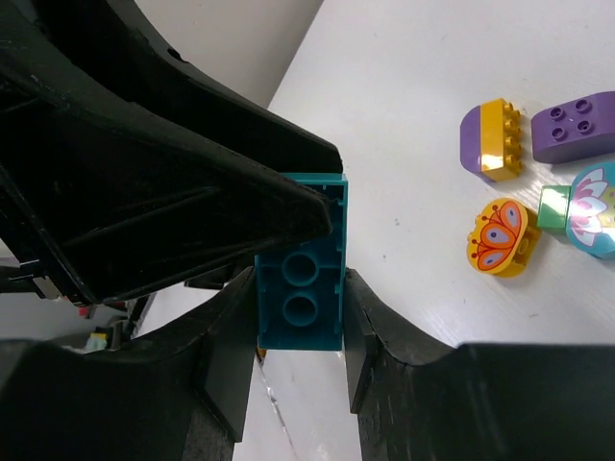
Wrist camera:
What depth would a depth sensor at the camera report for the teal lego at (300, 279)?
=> 136 millimeters
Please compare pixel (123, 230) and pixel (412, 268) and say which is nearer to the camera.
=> pixel (123, 230)
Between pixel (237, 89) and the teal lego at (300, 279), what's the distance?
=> 642 millimeters
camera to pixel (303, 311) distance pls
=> 142 millimeters
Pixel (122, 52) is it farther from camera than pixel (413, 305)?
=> nope
